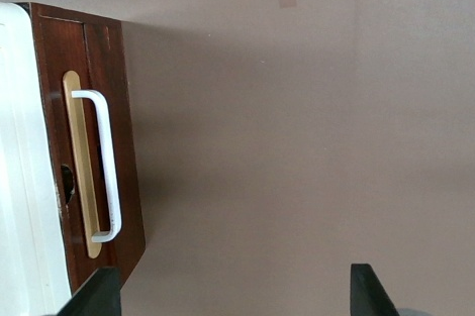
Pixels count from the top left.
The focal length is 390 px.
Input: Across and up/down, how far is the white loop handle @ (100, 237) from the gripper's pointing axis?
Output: 16.6 cm to the left, then 11.4 cm down
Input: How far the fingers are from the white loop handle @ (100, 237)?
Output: 32.6 cm
